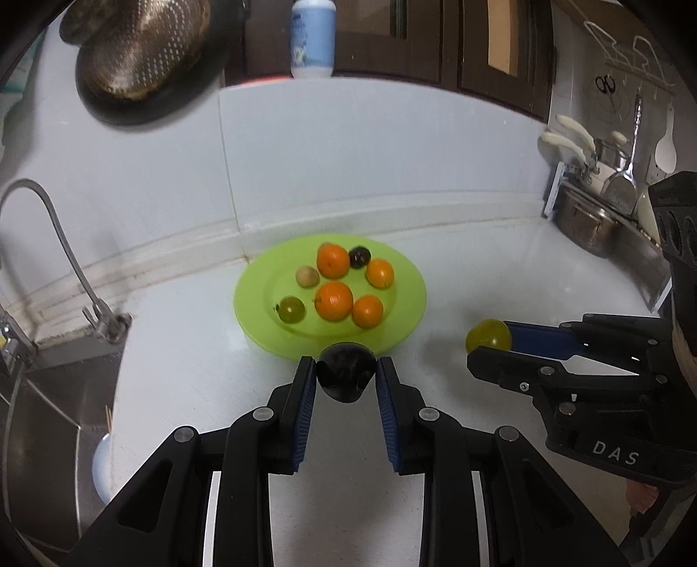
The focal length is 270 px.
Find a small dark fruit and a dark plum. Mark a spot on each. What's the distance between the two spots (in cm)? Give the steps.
Small dark fruit: pixel (360, 256), depth ≈ 33.2 cm
Dark plum: pixel (345, 371), depth ≈ 11.1 cm
Gap in the image plane ≈ 8.3 cm
Depth gap = 33.2 − 11.1 = 22.1 cm
Straight-line distance = √(gap in the image plane² + depth gap²) = √(8.3² + 22.1²) = 23.6 cm
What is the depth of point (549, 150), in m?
0.433
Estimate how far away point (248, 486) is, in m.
0.049
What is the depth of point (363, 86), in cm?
27.7
